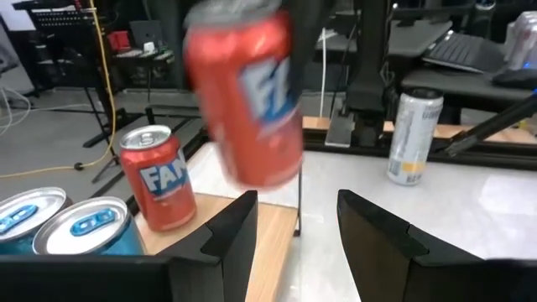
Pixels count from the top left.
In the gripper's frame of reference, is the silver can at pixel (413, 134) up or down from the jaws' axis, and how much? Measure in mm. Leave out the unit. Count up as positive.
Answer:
-55
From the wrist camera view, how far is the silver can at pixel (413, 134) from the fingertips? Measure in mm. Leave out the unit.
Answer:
358
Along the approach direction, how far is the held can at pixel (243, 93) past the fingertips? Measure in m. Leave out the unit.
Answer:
0.052
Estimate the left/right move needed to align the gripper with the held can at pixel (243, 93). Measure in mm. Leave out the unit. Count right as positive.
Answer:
-25
